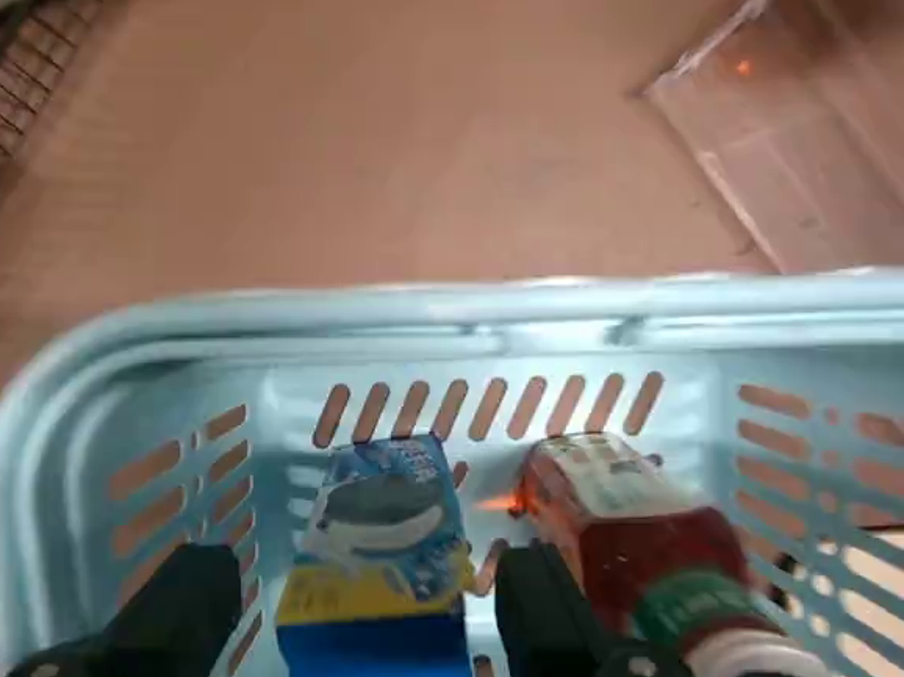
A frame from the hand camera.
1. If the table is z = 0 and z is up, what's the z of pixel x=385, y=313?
It's 180 mm up.
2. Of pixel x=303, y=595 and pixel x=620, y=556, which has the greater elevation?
Pixel x=303, y=595 is higher.
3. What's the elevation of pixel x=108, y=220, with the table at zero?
Its height is 0 mm.
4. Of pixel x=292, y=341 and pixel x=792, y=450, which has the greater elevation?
Pixel x=292, y=341 is higher.
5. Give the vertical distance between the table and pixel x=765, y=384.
It's 43 mm up.
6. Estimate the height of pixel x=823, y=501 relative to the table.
It's 82 mm up.
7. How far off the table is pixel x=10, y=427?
It's 183 mm up.
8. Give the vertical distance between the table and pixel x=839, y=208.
Its height is 0 mm.
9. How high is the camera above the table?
The camera is at 334 mm.
